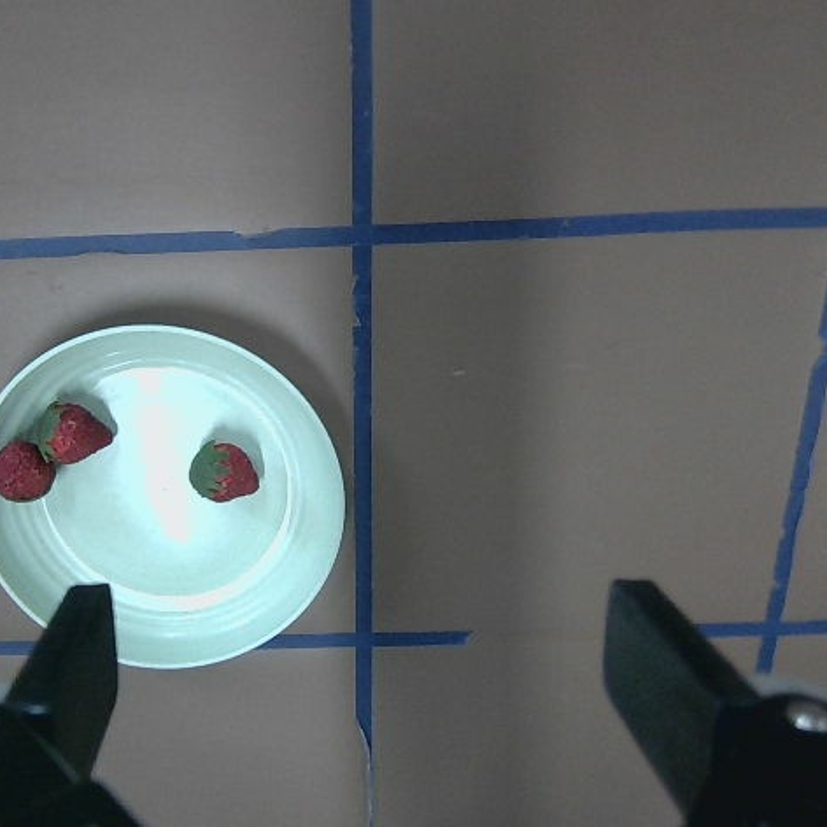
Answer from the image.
Query: Is the pointing axis of your fingers within 2 inches of the strawberry near 221,472? Return a boolean.
Result: false
Query: With 4.7 inches more along my pointing direction, would I still be short of the strawberry near 221,472? Return a boolean.
Result: true
Query: What about the plate near 209,577, within 5.7 inches of the jaw tips? Return a boolean.
Result: false
